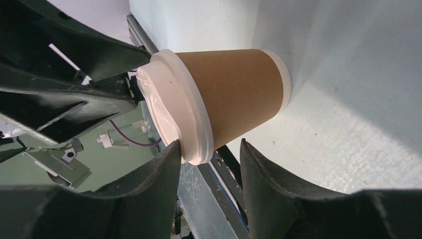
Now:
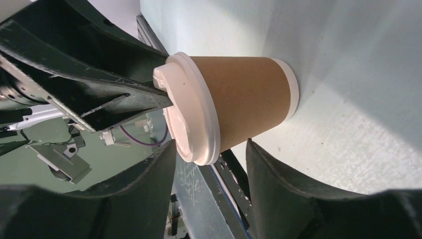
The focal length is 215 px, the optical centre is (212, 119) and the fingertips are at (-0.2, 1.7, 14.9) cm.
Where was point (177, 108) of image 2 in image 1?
[165, 109]
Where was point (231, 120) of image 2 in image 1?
[223, 116]
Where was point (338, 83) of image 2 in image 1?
[328, 71]
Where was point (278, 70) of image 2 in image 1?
[270, 62]
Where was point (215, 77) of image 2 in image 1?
[204, 73]
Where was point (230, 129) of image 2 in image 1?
[223, 126]
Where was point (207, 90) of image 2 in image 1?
[196, 88]
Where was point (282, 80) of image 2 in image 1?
[274, 72]
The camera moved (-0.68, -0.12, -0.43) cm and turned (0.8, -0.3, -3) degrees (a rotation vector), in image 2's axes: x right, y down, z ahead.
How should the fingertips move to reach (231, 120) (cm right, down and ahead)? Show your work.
Same point in image 1: (223, 116)
Lens distortion: small
With the camera's turn undone = (223, 116) rotated by (-0.8, 0.3, 3) degrees = (224, 120)
Parallax in x = 224 - 231 = -7 px, too small to triangulate
Depth by eye ≈ 14.8 cm
Right of the camera = (x - centre x) * depth / focal length = (231 - 212) * 14.8 / 215 = 1.3 cm
Down from the camera = (y - centre y) * depth / focal length = (120 - 119) * 14.8 / 215 = 0.1 cm
Offset = (right, down, depth) - fingertips = (1.3, 0.1, 14.8) - (-0.2, 1.7, 14.9) = (1.5, -1.6, -0.1) cm
Between the fingers? maybe
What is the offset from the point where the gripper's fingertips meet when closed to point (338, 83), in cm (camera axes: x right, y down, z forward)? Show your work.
Same point in image 1: (328, 71)
Lens distortion: small
With the camera's turn undone = (328, 71) rotated by (-0.8, 0.3, 3) degrees = (331, 80)
Parallax in x = 331 - 338 = -7 px, too small to triangulate
Depth by eye ≈ 15.0 cm
Right of the camera = (x - centre x) * depth / focal length = (338 - 212) * 15.0 / 215 = 8.8 cm
Down from the camera = (y - centre y) * depth / focal length = (83 - 119) * 15.0 / 215 = -2.5 cm
Offset = (right, down, depth) - fingertips = (8.8, -2.5, 15.0) - (-0.2, 1.7, 14.9) = (9.0, -4.2, 0.1) cm
Between the fingers? no
